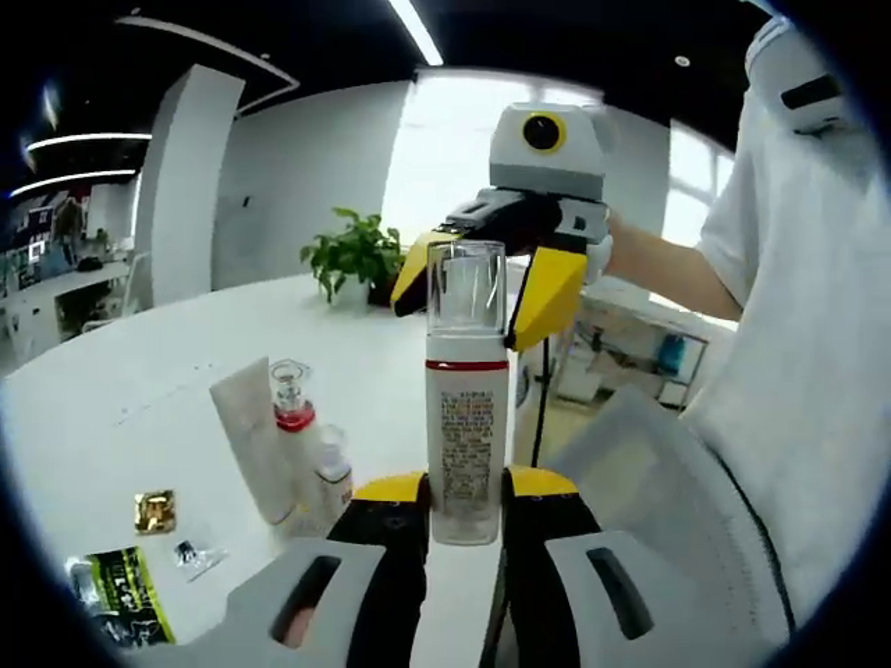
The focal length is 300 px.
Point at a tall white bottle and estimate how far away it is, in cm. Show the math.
Position in the image: (465, 270)
Opposite edges: (426, 393), (507, 393)
Span in the image = 507 - 426 = 81 px
Actual span ~ 2.5 cm
Distance = focal length * actual span / span in the image = 300 * 2.5 / 81 = 9.3 cm
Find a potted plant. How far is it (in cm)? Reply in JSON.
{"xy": [364, 253], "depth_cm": 92.1}
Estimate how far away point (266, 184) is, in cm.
241.0
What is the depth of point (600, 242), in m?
0.124
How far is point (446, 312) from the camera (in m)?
0.091
